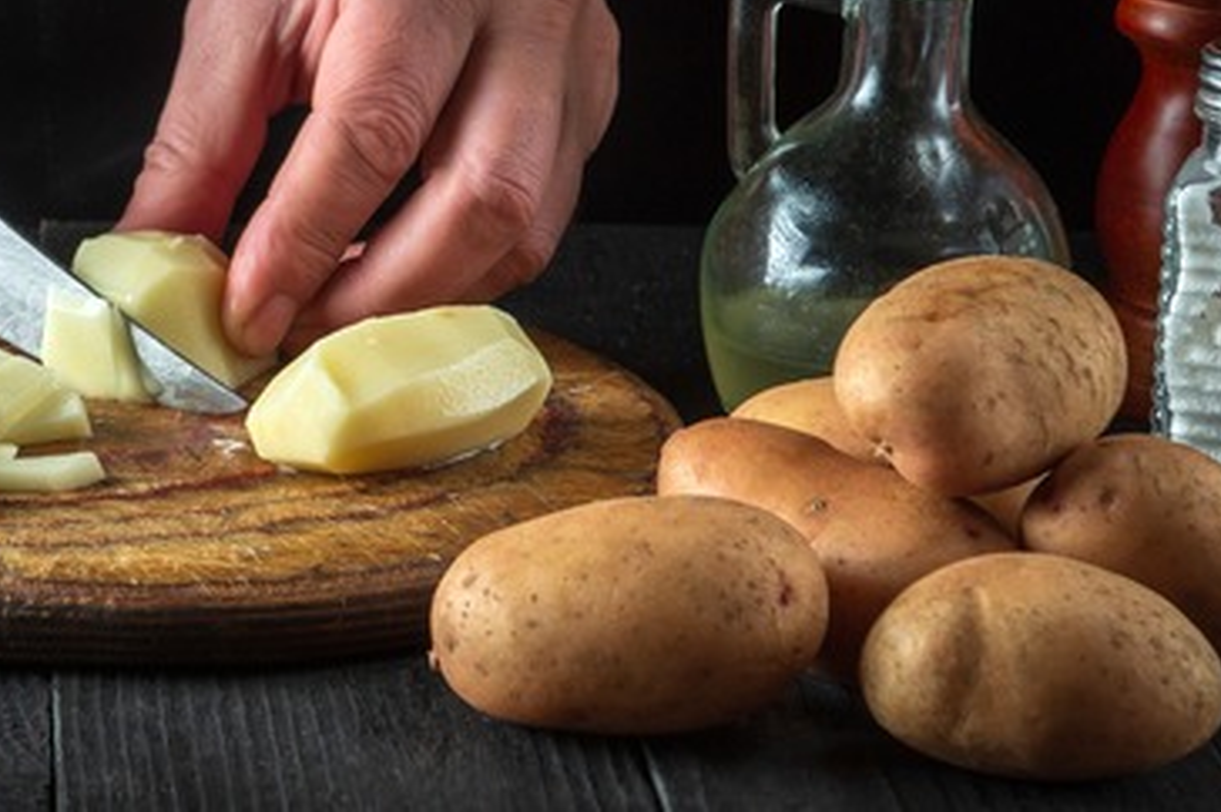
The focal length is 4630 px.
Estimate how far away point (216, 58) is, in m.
1.216
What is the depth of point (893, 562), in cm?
98.2
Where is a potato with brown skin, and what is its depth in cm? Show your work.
Location: (632, 615)
Endpoints: (431, 635), (826, 598)
Size in pixels = √((826 − 431)² + (635 − 598)²) = 397 px
Physical size ≈ 8.2 cm
Distance = focal length × physical size / size in pixels = 4630 × 8.2 / 397 = 95.6 cm
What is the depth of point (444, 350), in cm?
110.7
